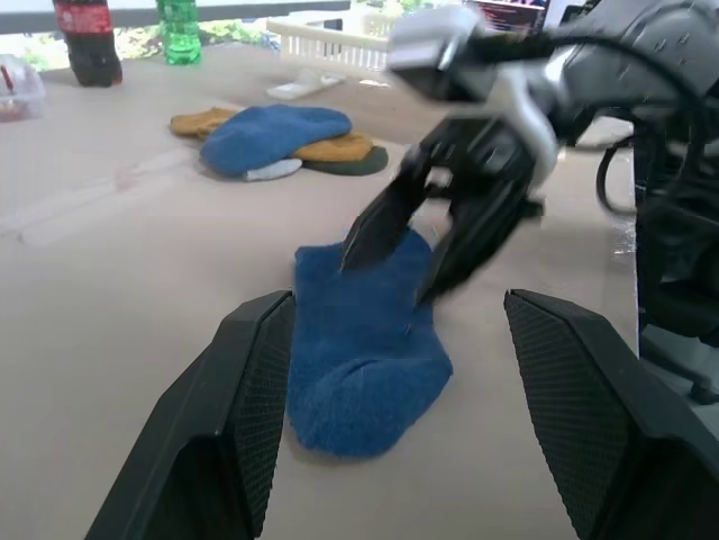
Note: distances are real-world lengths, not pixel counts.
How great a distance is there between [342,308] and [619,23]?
218 millimetres

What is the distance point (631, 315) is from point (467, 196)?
146mm

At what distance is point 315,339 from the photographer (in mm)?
223

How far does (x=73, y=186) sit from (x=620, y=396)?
1.302 ft

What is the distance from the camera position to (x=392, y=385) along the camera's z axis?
194 mm

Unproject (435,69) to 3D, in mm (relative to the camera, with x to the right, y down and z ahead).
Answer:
(33, -89, 191)

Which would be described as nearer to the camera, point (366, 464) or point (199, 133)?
point (366, 464)

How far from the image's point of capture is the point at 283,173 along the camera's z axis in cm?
39.0

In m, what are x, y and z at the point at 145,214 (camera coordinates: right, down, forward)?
(-0.157, -0.044, 0.321)

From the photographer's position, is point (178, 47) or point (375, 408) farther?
point (178, 47)

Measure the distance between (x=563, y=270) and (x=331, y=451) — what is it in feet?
0.723

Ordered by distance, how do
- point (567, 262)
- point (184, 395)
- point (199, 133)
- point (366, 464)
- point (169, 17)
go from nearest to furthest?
point (184, 395), point (366, 464), point (567, 262), point (199, 133), point (169, 17)

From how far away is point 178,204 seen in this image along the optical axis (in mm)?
336

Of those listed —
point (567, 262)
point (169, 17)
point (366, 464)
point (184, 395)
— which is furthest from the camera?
point (169, 17)

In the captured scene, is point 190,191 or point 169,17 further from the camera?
point 169,17

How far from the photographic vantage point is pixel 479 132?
0.732 ft

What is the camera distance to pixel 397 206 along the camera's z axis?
25.2cm

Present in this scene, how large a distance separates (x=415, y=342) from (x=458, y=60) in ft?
0.432

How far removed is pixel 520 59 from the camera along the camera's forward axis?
187 millimetres

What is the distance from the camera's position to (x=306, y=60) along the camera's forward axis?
52.3 cm

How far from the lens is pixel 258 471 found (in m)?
0.071

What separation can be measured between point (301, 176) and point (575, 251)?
237 mm

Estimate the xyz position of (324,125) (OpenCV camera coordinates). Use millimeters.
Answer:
(-36, -149, 441)
